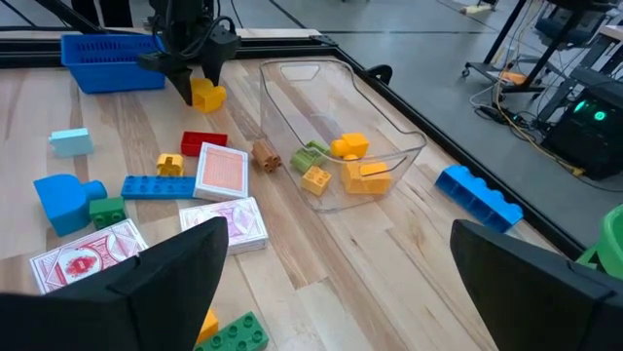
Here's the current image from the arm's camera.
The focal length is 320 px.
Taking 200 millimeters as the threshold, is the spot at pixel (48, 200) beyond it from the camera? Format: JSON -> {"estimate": true}
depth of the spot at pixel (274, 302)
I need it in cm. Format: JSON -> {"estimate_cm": 33.6}
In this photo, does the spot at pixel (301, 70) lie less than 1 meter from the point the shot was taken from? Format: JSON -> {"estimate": true}
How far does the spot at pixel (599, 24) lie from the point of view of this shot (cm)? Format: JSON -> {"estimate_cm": 287.6}
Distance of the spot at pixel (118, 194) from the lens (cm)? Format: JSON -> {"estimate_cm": 39.4}
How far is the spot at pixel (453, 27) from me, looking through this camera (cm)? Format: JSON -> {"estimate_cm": 458.4}
